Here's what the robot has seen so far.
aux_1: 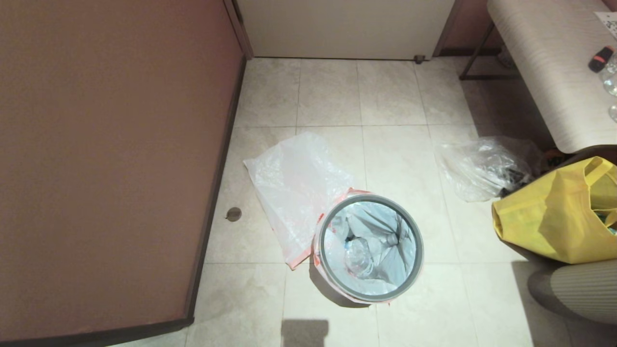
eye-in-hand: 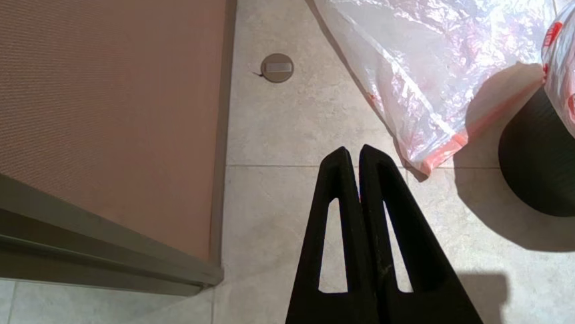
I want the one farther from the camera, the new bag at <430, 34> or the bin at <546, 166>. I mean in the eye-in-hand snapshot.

The new bag

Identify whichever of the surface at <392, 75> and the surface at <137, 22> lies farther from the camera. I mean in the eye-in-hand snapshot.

The surface at <392, 75>

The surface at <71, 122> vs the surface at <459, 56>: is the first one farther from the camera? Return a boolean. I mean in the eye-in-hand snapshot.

False

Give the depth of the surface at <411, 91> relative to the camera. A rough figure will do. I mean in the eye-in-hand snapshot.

75 cm

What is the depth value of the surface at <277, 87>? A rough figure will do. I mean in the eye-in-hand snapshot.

78 cm

